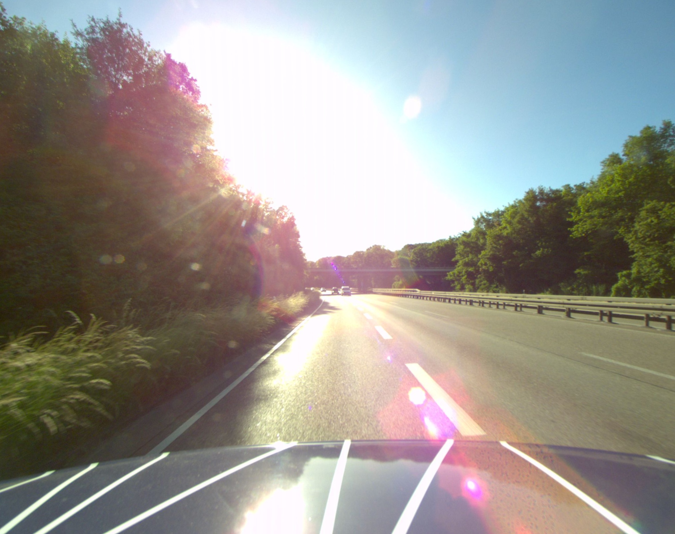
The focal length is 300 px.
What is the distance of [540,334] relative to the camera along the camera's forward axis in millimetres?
9158

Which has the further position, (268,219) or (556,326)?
(268,219)

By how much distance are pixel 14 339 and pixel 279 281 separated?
78.6 feet

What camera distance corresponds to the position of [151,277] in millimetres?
11864

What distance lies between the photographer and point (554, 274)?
37.5 m

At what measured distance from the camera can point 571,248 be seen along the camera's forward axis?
38.8m

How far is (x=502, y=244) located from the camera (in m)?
45.3

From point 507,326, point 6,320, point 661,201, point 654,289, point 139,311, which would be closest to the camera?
point 6,320

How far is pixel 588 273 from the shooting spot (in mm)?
31737

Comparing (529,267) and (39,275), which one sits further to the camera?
(529,267)

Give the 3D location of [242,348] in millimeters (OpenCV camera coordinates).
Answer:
(-2574, 2237, 8262)

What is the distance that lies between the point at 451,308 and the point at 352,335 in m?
11.8

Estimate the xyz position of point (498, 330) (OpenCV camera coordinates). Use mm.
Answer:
(5596, 2194, 10134)

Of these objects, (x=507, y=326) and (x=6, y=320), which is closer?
(x=6, y=320)

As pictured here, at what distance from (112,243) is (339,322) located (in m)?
9.11

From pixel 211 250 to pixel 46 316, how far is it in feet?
40.6

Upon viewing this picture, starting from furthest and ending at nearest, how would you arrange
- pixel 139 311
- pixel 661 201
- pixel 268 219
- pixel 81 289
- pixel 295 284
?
pixel 295 284 → pixel 268 219 → pixel 661 201 → pixel 139 311 → pixel 81 289

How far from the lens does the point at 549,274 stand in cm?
3785

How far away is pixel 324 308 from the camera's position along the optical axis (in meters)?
25.2

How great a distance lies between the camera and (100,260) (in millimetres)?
8920

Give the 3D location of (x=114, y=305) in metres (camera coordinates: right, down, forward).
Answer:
(-6.41, 1.14, 8.96)

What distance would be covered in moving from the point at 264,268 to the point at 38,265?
19262 mm

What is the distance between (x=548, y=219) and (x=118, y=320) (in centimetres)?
4756
